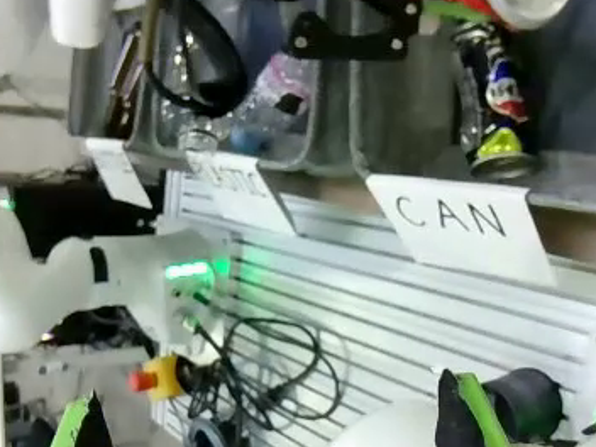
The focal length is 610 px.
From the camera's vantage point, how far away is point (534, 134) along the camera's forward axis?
442 millimetres

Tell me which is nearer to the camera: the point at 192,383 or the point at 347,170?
the point at 347,170

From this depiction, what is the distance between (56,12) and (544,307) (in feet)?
1.734

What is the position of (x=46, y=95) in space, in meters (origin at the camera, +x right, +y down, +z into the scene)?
(-1.211, -0.636, 2.790)

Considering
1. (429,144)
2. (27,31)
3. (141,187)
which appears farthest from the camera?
(141,187)

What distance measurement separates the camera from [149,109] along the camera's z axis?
2.397 ft

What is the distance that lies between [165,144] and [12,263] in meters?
0.282

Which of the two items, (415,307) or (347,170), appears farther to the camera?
(415,307)

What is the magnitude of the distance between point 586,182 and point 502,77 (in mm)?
95

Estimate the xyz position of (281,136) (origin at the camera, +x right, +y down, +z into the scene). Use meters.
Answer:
(-0.017, -0.094, 0.661)

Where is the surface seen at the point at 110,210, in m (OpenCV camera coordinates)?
(-0.638, -0.047, 2.044)

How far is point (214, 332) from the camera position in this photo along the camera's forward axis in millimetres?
986

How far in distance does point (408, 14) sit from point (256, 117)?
0.372 meters

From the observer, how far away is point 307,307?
2.765 ft

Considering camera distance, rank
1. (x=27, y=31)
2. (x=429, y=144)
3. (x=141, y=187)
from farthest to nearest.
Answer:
1. (x=141, y=187)
2. (x=429, y=144)
3. (x=27, y=31)

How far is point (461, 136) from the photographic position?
44.3 cm

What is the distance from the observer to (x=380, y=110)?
486 mm

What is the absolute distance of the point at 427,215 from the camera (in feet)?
1.451

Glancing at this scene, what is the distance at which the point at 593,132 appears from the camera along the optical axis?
0.412m

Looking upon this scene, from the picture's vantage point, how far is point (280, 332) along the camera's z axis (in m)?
0.882

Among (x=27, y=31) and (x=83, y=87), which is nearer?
(x=27, y=31)

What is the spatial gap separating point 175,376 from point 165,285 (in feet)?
0.615

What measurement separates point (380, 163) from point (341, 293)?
0.343 m
